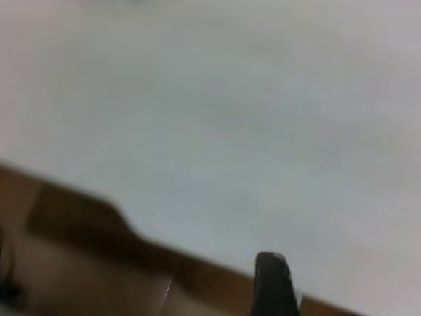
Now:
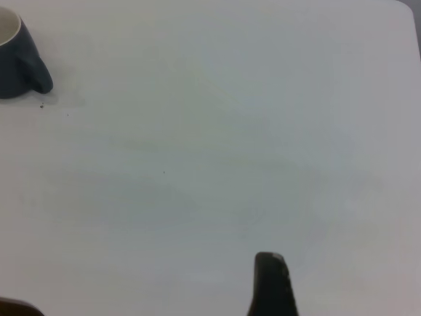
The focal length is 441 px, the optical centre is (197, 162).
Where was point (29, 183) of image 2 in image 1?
[116, 84]
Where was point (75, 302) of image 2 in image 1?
[151, 204]
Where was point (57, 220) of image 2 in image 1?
[139, 125]
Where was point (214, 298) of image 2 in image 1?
[283, 222]
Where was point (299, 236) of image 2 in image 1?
[382, 173]
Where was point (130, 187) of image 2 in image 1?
[212, 100]
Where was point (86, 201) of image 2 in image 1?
[168, 109]
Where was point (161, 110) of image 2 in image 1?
[254, 18]
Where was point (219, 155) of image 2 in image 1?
[310, 76]
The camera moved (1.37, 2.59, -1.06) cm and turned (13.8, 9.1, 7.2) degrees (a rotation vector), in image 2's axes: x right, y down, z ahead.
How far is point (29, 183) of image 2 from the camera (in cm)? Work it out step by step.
In image 1: (116, 84)
Lens distortion: small
Corrected for the turn = (116, 84) rotated by (-13.8, -9.1, -7.2) degrees = (39, 206)
Parallax in y = 206 − 183 = 23 px
Pixels from centre = 206 − 162 = 44 px
Depth = (focal length × move down − pixels from centre × move ahead) / parallax = (441 × 2.59 − 44 × (-1.06)) / 23 = (1142.19 − (-46.64)) / 23 = 1188.83 / 23 = 51.7 cm
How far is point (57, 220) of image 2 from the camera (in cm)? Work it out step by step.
In image 1: (139, 125)
Lens distortion: small
Corrected for the turn = (139, 125) rotated by (-13.8, -9.1, -7.2) degrees = (67, 245)
Parallax in y = 245 − 220 = 25 px
Pixels from centre = 245 − 162 = 83 px
Depth = (focal length × move down − pixels from centre × move ahead) / parallax = (441 × 2.59 − 83 × (-1.06)) / 25 = (1142.19 − (-87.98)) / 25 = 1230.17 / 25 = 49.2 cm
